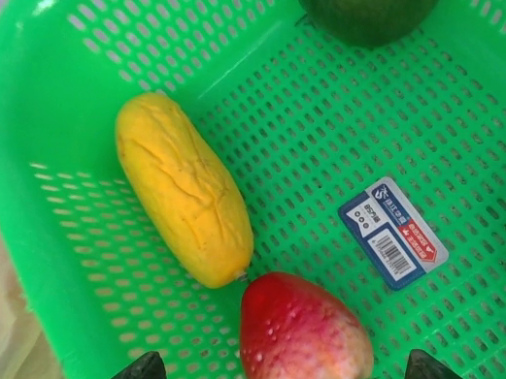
[request] In the photo, does the glossy strawberry at pixel 302,349 lie right or left of the label at pixel 390,233?
[reply] left
[request] From the camera's view, does the gripper sit left or right of the dark green fruit at pixel 368,15?
[reply] left
[request] Using the label at pixel 390,233 as the origin, is the glossy strawberry at pixel 302,349 up or down along the image's vertical axis?
[reply] down
[request] Vertically in the image, from the glossy strawberry at pixel 302,349 to the dark green fruit at pixel 368,15: up or down?
[reply] up
